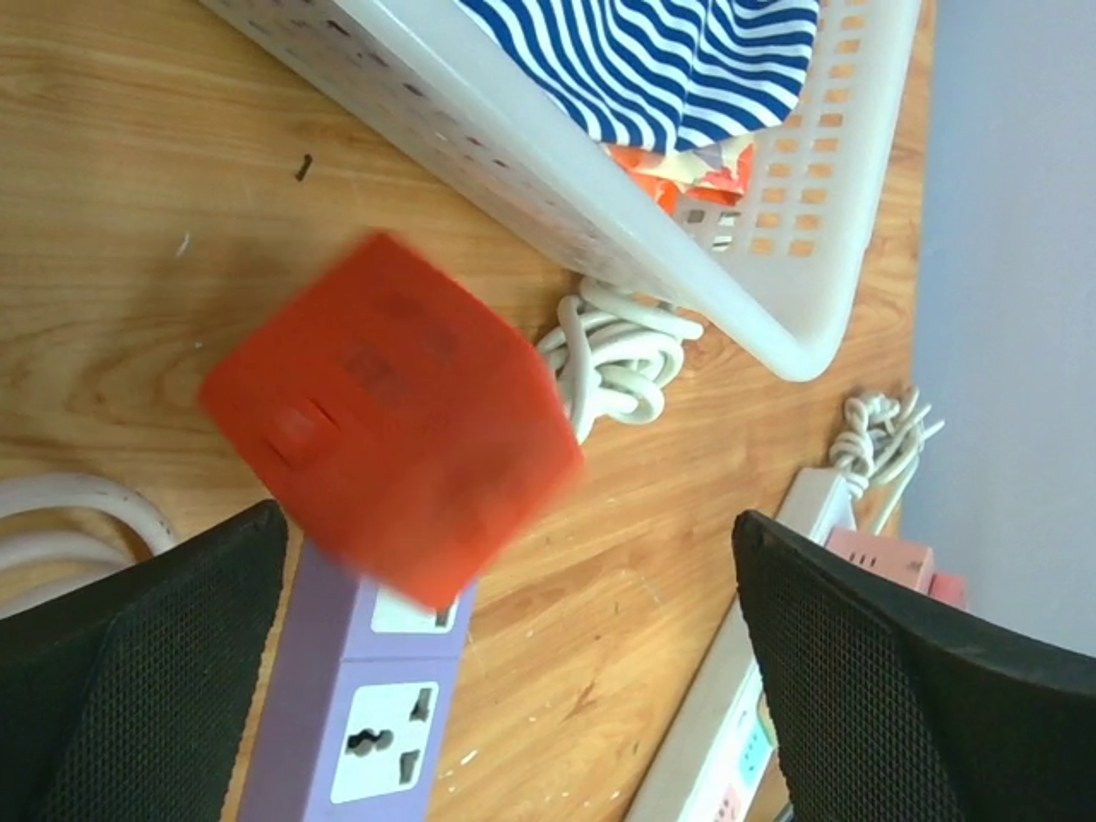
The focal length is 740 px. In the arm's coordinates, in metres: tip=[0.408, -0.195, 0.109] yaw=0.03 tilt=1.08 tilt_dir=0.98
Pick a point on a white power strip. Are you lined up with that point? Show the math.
White power strip: at (701, 783)
Where the gripper would land if lowered straight down: (472, 503)
Gap right in the picture ~ 0.235 m
Gap up in the picture ~ -0.187 m
Picture right, in the arm's axes = (cos(yaw), sin(yaw)) = (cos(0.03), sin(0.03)) = (1.000, 0.030)
Picture up, in the arm's axes = (-sin(yaw), cos(yaw)) = (-0.030, 1.000)
Move = gap right * picture right + gap up * picture up = 0.235 * (1.000, 0.030) + (-0.187) * (-0.030, 1.000) = (0.241, -0.180) m
New position = tip + move = (0.408, -0.195) + (0.241, -0.180) = (0.649, -0.375) m
Distance to move = sqrt(0.241**2 + (-0.180)**2) = 0.301 m
Lined up (within 0.02 m)? 0.301 >= 0.02, so no
